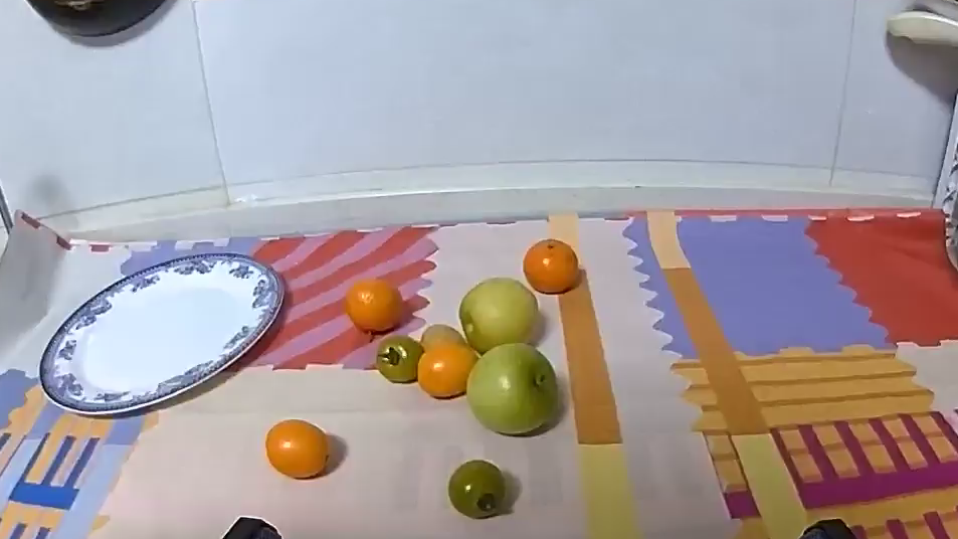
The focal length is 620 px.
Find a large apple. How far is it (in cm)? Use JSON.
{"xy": [511, 379], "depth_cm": 32.0}
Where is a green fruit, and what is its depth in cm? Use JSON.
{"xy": [500, 312], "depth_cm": 37.7}
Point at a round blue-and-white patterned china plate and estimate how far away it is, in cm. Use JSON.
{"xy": [170, 325], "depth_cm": 43.5}
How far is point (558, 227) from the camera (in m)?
0.533
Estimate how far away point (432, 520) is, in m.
0.292
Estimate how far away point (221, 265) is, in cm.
49.6
